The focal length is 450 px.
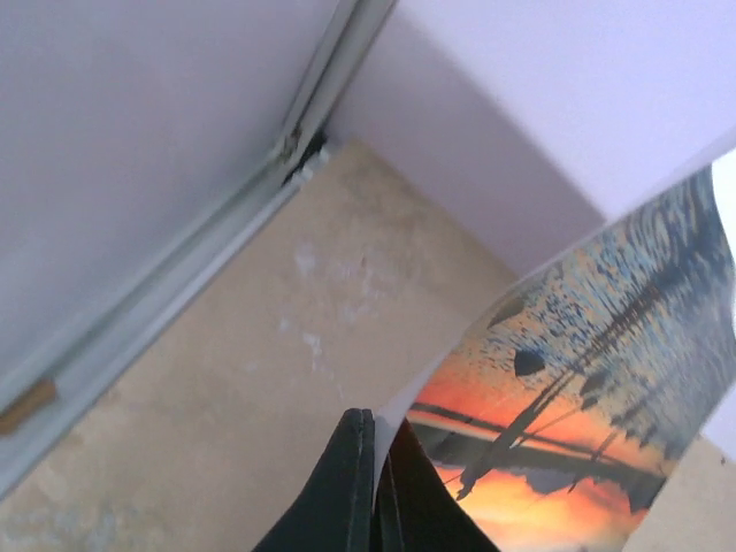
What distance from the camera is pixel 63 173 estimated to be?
164 mm

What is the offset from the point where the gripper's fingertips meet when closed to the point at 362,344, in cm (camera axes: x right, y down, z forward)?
(-0.6, 1.6, 24.1)

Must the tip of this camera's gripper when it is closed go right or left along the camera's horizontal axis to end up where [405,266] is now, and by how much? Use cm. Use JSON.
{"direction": "right", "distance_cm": 2.9}

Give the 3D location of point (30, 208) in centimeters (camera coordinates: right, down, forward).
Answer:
(-12.3, -2.5, 16.1)

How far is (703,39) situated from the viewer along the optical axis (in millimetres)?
254

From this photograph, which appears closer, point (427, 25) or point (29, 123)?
point (29, 123)

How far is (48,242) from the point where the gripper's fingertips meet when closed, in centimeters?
17.1

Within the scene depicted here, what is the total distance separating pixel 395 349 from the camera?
1.139 ft

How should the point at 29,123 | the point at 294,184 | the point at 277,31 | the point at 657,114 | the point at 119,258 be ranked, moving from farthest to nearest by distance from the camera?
the point at 294,184, the point at 657,114, the point at 119,258, the point at 277,31, the point at 29,123

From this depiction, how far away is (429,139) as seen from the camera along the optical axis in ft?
1.27

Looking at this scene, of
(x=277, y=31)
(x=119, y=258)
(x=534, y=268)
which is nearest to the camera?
(x=277, y=31)

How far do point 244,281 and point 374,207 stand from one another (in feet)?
0.46

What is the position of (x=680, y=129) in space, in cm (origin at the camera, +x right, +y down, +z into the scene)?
(20.3, -9.7, 29.1)

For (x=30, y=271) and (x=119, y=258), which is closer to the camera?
(x=30, y=271)

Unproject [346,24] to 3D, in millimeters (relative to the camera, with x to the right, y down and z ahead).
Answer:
(-16, -178, 315)

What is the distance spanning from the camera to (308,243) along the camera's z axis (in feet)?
1.15

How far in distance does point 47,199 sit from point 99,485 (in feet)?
0.51

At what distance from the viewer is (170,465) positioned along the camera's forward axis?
0.820 feet

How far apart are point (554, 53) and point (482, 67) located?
50 millimetres

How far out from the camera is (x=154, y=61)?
0.542 feet

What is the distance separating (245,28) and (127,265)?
15.9 cm

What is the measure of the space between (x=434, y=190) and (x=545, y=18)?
0.556 feet

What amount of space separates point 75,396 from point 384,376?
195mm

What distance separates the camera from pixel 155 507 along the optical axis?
0.783ft

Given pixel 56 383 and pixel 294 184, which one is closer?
pixel 56 383

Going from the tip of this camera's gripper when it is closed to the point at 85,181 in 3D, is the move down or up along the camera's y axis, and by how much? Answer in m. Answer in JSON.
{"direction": "up", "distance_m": 0.073}

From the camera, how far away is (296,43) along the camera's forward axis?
0.27 metres
